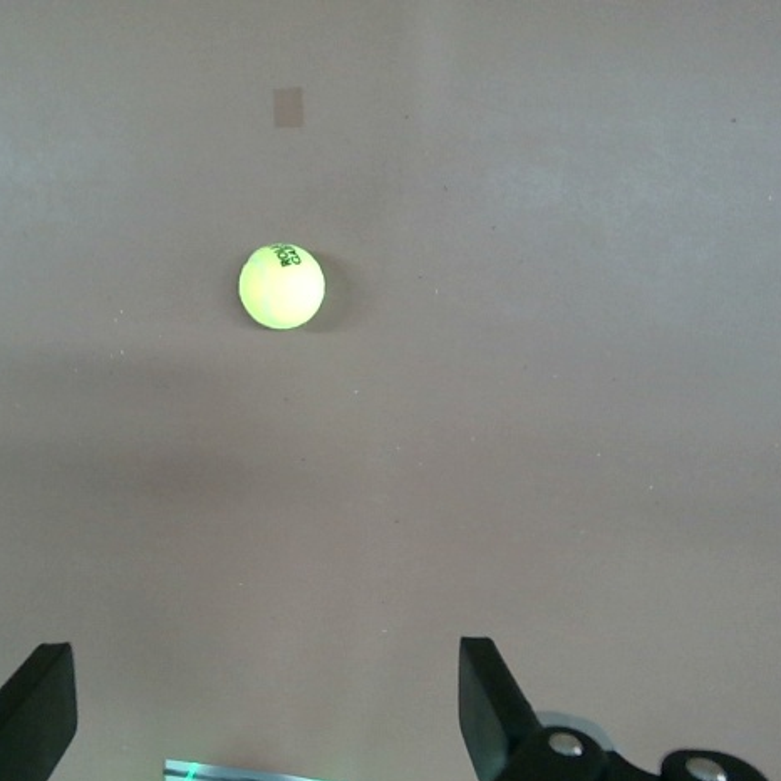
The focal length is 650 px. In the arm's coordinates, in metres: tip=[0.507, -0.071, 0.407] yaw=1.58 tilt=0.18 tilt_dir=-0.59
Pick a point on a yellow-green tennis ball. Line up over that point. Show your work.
Yellow-green tennis ball: pixel (282, 280)
Going straight down, the gripper lands at: (349, 367)
Error right in the picture ≈ -0.047 m
Error up in the picture ≈ 0.077 m
Picture right, in the arm's axes = (cos(yaw), sin(yaw)) = (cos(1.58), sin(1.58)) = (-0.009, 1.000)
Picture up, in the arm's axes = (-sin(yaw), cos(yaw)) = (-1.000, -0.009)
Move = error right · picture right + error up · picture up = -0.047 · (-0.009, 1.000) + 0.077 · (-1.000, -0.009) = (-0.077, -0.048) m
New position = tip + move = (0.507, -0.071) + (-0.077, -0.048) = (0.430, -0.119) m
Distance to move = √((-0.077)² + (-0.048)²) = 0.091 m
Lined up already (within 0.02 m)? 0.091 ≥ 0.02, so no
